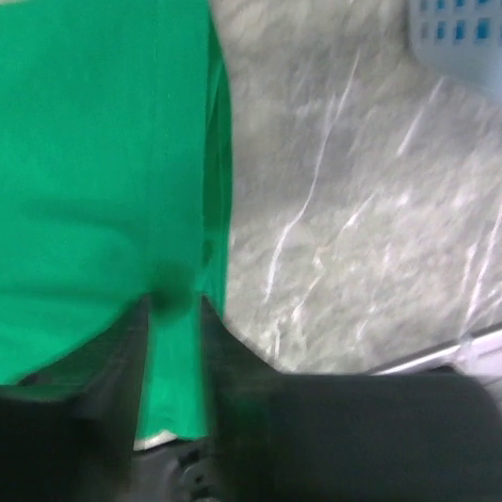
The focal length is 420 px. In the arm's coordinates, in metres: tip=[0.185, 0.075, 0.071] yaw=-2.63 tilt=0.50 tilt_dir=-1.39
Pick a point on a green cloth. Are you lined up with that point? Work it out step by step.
Green cloth: pixel (34, 148)
Going straight down, the gripper lands at: (159, 253)
Error right in the picture ≈ -0.051 m
Error up in the picture ≈ 0.047 m
Picture right, in the arm's axes = (cos(yaw), sin(yaw)) = (cos(-2.63), sin(-2.63)) = (-0.872, -0.490)
Picture up, in the arm's axes = (-sin(yaw), cos(yaw)) = (0.490, -0.872)
Move = error right * picture right + error up * picture up = -0.051 * (-0.872, -0.490) + 0.047 * (0.490, -0.872) = (0.068, -0.016) m
New position = tip + move = (0.185, 0.075) + (0.068, -0.016) = (0.253, 0.059) m
Distance to move = sqrt(0.068^2 + (-0.016)^2) = 0.070 m
Lined up (within 0.02 m)? 0.070 >= 0.02, so no
